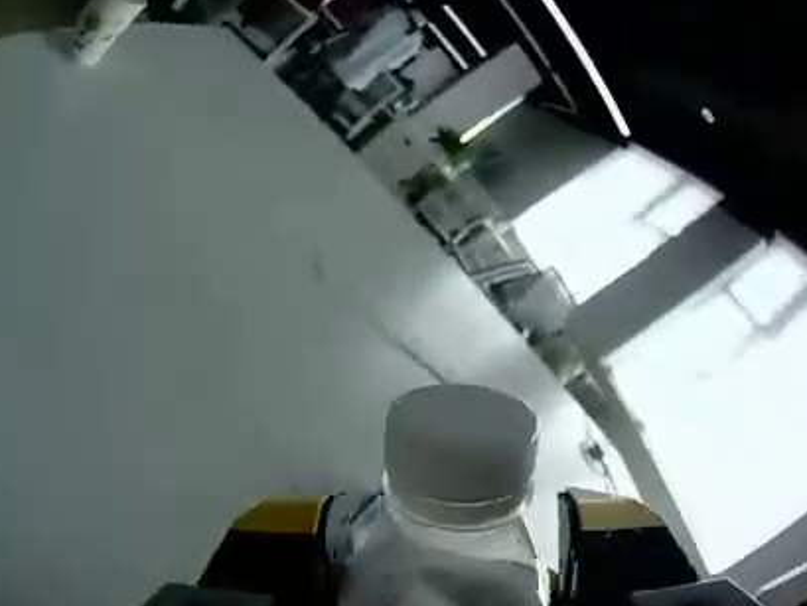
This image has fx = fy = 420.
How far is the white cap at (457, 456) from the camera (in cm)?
9.9
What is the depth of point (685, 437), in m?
2.220
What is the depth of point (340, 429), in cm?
33.2
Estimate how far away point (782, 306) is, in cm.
217.0
